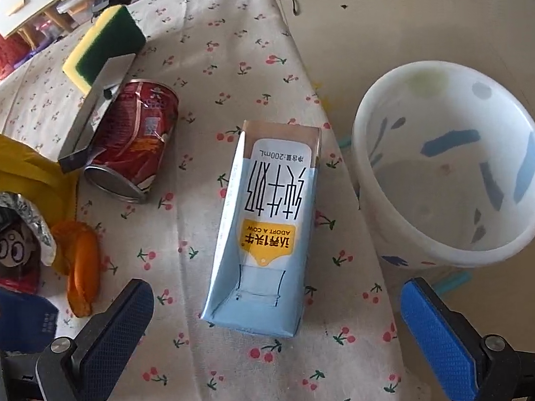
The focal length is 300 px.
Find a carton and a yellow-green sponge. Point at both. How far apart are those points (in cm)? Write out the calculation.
Carton: at (256, 287), depth ≈ 14.2 cm
Yellow-green sponge: at (113, 36), depth ≈ 23.1 cm
Offset across the image ≈ 25.4 cm
Depth offset = 23.1 − 14.2 = 8.9 cm
Straight-line distance = √(offset across the image² + depth offset²) = √(25.4² + 8.9²) = 26.9 cm
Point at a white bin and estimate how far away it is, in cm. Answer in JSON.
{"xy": [452, 163], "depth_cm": 34.2}
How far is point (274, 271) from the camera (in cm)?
14.4
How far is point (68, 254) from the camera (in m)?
0.18
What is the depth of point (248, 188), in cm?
16.2
